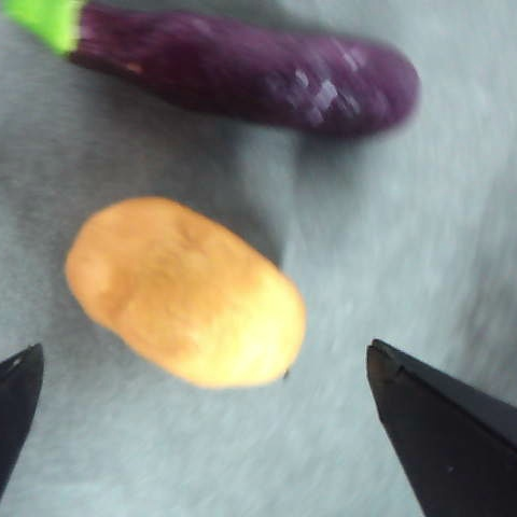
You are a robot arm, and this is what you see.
The width of the yellow vegetable is 5.4 centimetres.
Measured end to end, the yellow vegetable is approximately 9.2 centimetres.
